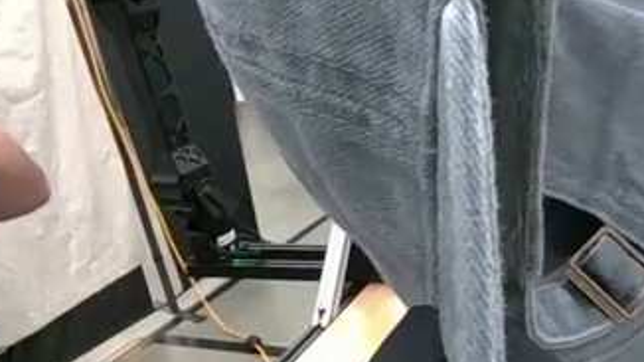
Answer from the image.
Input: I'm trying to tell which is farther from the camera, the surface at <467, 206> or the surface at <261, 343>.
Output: the surface at <261, 343>
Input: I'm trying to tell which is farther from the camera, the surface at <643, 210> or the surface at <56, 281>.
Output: the surface at <56, 281>
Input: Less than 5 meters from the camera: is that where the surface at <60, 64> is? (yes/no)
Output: yes
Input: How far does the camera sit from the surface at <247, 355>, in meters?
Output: 2.40 meters
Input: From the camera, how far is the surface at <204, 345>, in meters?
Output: 2.56 meters
